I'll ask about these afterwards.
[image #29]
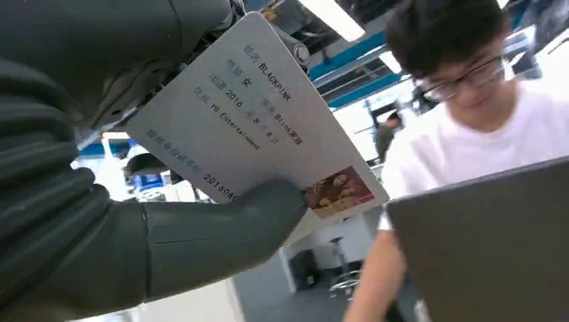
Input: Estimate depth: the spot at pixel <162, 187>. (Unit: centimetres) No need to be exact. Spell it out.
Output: Sixty-two centimetres
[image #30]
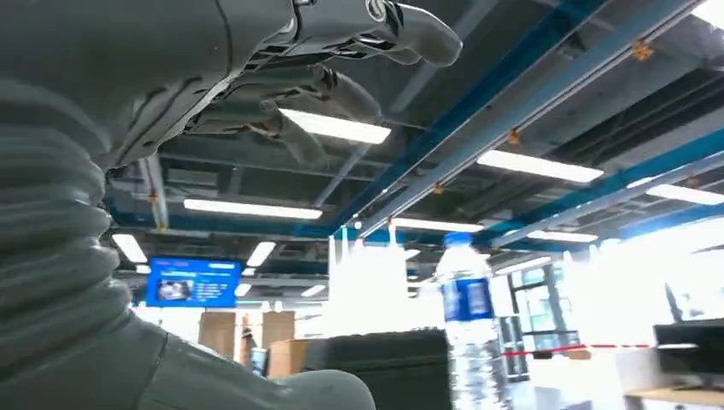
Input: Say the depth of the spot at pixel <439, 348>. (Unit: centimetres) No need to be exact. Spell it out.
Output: Fifty centimetres
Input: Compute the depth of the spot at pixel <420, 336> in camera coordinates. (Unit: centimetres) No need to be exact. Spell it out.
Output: Fifty-one centimetres
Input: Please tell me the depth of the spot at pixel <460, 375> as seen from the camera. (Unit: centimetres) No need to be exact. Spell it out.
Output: Forty-one centimetres
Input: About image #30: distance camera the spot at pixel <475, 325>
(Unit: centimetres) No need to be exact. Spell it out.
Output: Forty-two centimetres
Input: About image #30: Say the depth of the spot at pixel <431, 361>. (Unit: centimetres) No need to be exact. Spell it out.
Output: Forty-nine centimetres
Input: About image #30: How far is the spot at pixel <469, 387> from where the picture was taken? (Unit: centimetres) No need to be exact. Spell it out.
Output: Forty centimetres
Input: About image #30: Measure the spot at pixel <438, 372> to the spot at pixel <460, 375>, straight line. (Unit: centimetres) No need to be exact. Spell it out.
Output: Eight centimetres
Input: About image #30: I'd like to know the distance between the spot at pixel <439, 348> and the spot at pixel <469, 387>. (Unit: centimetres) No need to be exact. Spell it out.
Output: Ten centimetres
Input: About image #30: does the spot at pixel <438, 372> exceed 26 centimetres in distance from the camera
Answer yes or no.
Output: Yes
